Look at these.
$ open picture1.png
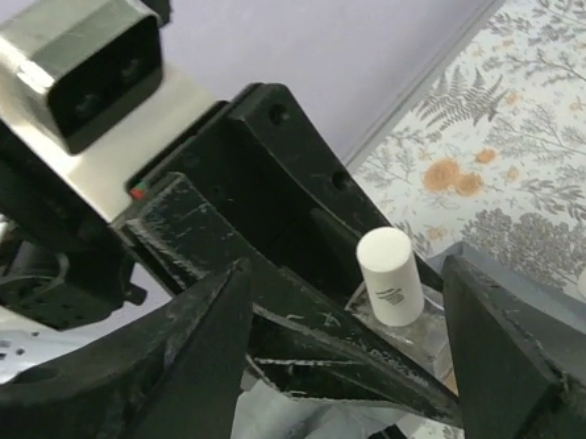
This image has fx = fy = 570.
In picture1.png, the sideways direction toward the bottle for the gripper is right.
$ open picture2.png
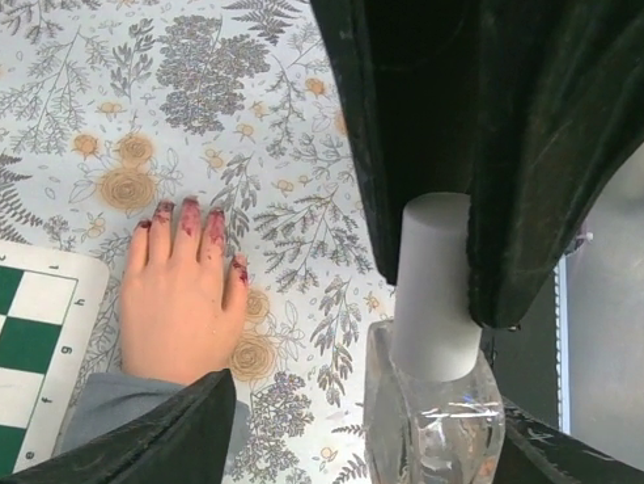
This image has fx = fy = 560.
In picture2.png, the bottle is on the right.
